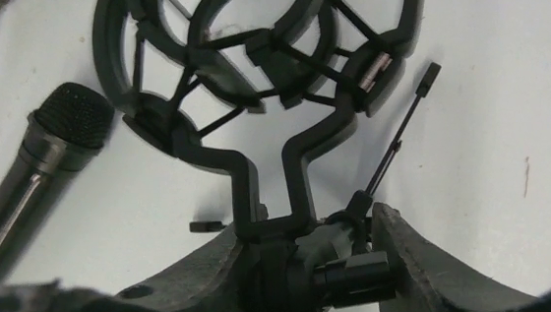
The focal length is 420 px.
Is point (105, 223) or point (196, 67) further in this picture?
point (105, 223)

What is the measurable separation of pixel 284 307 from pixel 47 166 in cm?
25.8

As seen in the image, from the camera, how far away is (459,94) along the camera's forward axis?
10.54 inches

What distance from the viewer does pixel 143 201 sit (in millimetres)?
324

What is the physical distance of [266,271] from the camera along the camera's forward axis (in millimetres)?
98

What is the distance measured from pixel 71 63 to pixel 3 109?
6.9 centimetres

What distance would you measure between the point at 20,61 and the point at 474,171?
35.6cm

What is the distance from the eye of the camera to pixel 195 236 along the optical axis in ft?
1.021

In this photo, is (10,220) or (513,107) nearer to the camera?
(513,107)

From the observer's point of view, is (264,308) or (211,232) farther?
(211,232)

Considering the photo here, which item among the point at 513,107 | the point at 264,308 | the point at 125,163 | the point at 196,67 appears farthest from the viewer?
the point at 125,163

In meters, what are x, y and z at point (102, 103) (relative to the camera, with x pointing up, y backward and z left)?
(0.036, -0.308, 0.118)

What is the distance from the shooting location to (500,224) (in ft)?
0.841

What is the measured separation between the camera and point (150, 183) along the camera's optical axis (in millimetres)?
323

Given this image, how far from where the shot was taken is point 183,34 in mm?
325

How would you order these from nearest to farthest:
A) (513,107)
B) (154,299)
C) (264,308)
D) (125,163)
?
(154,299) → (264,308) → (513,107) → (125,163)

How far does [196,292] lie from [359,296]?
4.2 cm

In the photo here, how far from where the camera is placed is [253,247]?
0.347ft

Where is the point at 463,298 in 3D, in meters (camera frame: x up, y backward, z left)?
(-0.023, -0.065, -0.031)

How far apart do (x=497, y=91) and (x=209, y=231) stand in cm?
21.9

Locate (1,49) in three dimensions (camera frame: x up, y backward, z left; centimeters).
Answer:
(8.5, -36.6, 21.9)

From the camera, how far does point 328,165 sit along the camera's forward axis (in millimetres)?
289
